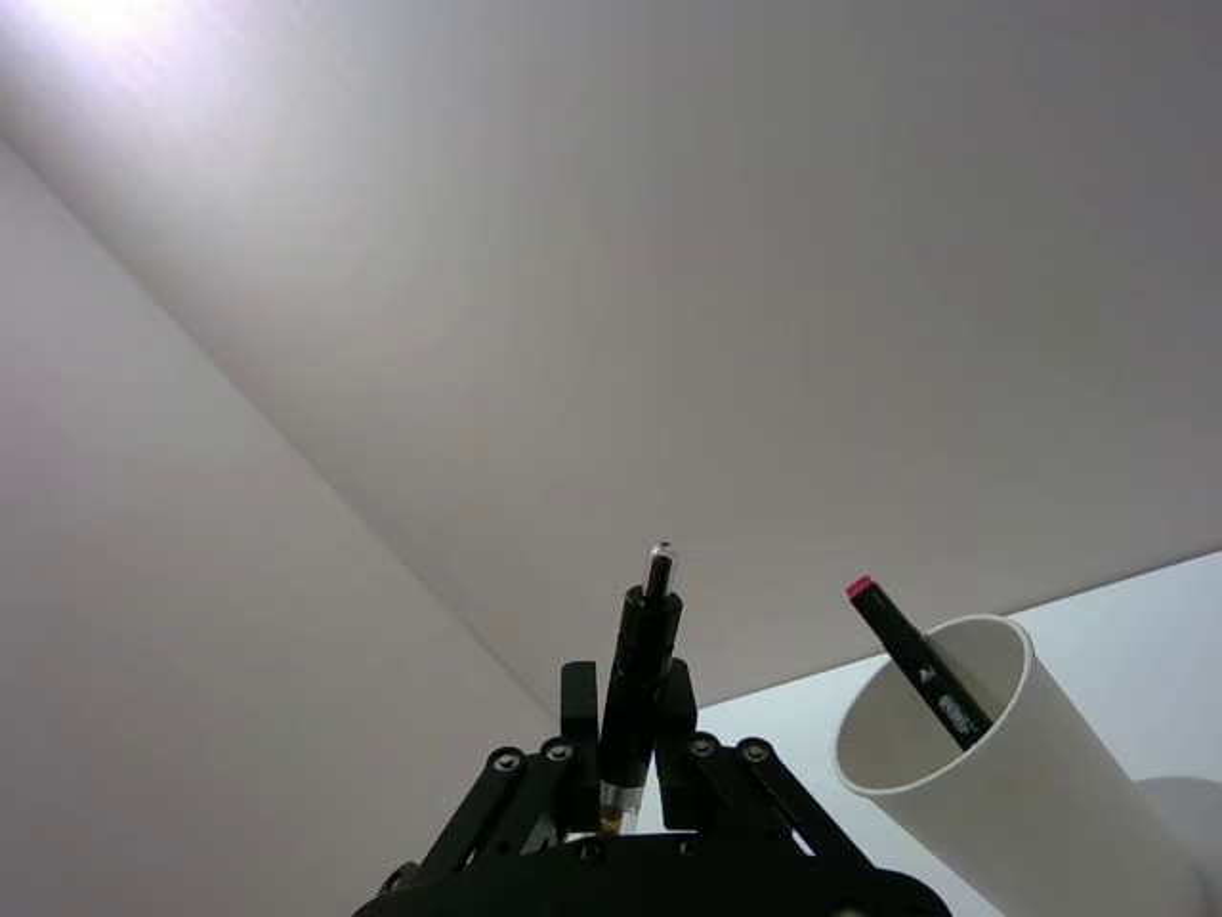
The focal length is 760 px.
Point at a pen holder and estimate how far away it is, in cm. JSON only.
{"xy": [1033, 812], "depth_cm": 24.5}
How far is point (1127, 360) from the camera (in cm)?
37.0
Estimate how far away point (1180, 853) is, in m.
0.27
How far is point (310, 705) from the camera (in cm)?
79.3
